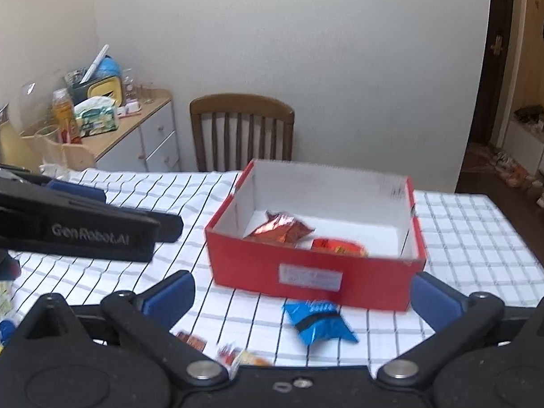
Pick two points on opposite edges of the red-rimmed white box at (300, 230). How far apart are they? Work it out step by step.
True size ~ 27.5 cm
Edges: (210, 219), (424, 247)
Apparent size = sqrt((424 - 210)**2 + (247 - 219)**2) = 216 px
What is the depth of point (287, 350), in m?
0.371
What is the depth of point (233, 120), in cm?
128.5
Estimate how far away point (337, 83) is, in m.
1.212
